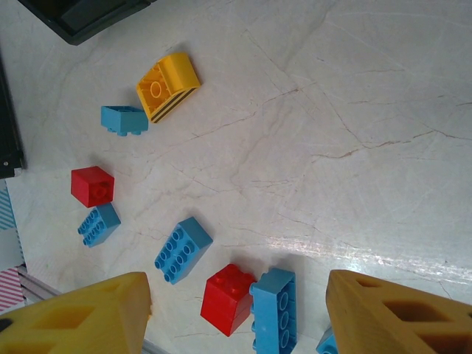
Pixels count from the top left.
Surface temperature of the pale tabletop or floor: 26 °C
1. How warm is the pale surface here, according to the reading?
26 °C
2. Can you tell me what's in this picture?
Several blue, red and yellow toy building bricks are scattered on a pale, marble-like surface, with two yellow gripper fingers at the bottom edge and dark objects at the upper left.
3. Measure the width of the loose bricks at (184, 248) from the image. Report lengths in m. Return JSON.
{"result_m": 0.033}
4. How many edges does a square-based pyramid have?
A square-based pyramid has eight edges.
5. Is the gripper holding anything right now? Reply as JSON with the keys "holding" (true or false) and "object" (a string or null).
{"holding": false, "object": null}
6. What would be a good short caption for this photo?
Colourful toy bricks scattered on a pale veined surface below an open gripper.
